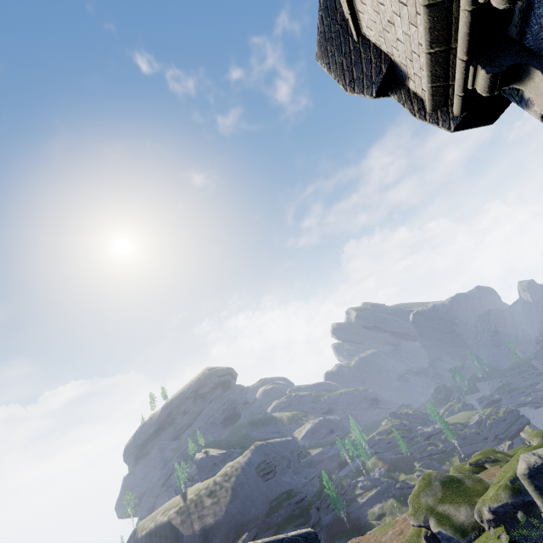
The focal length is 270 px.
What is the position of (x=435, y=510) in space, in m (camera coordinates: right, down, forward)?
(17.47, 25.41, 28.89)

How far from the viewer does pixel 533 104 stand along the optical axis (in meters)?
2.99

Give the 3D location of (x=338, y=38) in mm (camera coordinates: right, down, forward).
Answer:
(1146, -3957, 4613)

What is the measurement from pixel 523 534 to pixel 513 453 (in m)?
33.7

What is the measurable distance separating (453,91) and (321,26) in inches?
116

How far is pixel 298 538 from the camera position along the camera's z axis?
2.04m

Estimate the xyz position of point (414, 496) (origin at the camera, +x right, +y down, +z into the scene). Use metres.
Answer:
(16.44, 25.90, 31.22)

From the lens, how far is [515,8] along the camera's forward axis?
245cm

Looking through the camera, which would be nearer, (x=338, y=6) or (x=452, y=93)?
(x=452, y=93)

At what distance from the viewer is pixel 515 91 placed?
10.1 feet

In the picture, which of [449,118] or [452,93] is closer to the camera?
[452,93]

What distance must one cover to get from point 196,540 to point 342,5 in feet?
362

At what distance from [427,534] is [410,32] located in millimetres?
43428

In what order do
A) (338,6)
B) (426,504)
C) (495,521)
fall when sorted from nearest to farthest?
(338,6) < (495,521) < (426,504)

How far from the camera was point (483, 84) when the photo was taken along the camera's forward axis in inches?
113

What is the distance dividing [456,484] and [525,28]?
42427 millimetres

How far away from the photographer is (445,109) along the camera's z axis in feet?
12.1

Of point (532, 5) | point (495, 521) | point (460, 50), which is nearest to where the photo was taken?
point (532, 5)

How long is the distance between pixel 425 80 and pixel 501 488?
121 ft

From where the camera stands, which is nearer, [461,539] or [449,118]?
[449,118]

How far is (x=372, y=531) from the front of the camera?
43094 mm

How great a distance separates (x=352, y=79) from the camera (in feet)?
15.1

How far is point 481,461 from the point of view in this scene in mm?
45938
